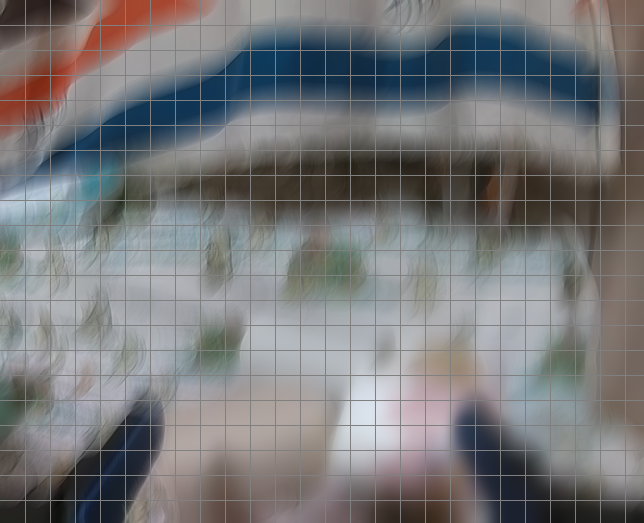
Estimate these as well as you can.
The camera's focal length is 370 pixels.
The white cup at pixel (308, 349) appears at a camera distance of twenty-eight centimetres.
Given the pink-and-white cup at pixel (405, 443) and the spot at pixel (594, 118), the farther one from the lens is the spot at pixel (594, 118).
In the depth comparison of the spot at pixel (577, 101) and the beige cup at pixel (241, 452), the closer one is the beige cup at pixel (241, 452).
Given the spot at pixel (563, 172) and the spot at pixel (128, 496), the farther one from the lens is the spot at pixel (563, 172).
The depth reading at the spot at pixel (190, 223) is thirty-five centimetres.
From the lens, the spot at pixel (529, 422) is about twenty-nine centimetres away.
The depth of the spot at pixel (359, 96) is thirty-three centimetres.
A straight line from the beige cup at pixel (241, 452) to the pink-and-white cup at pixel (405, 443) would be nine centimetres long.
